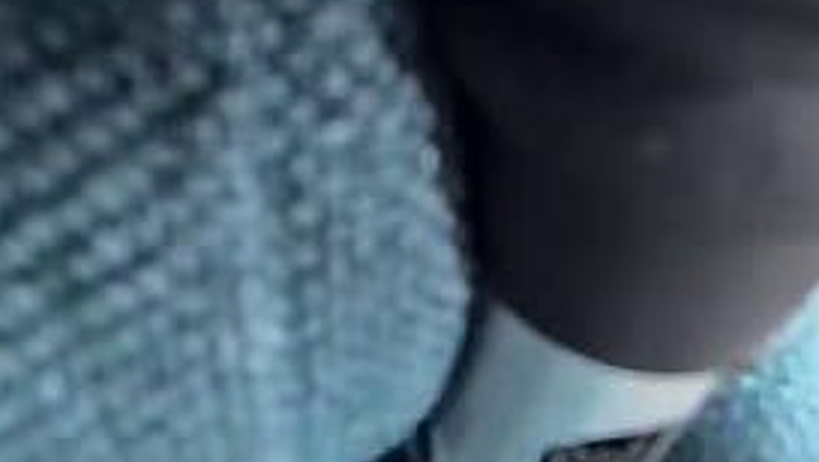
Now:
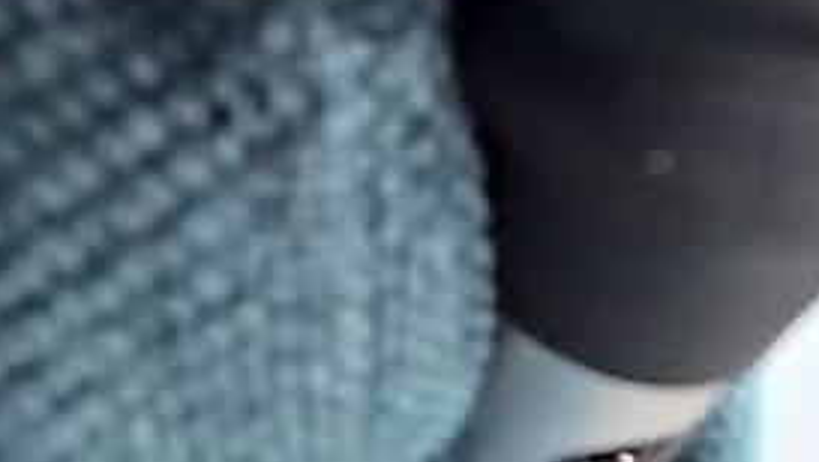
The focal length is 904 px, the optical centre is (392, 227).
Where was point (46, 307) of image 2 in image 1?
moved
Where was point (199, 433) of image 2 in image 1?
moved
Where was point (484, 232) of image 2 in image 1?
moved
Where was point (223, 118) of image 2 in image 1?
moved
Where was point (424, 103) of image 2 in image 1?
moved
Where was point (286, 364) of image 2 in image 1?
moved
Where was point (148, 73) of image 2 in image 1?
moved
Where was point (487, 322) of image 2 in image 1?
moved
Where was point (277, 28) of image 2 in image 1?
moved
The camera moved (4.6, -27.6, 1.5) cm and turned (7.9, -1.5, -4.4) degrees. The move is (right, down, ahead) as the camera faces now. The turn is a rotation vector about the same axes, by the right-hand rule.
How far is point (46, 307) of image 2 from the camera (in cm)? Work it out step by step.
Match in image 1: it moved, so can't triangulate
Depth by eye ≈ 6.0 cm
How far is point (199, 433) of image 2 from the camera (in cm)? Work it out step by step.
Match in image 1: it moved, so can't triangulate
Depth by eye ≈ 6.5 cm
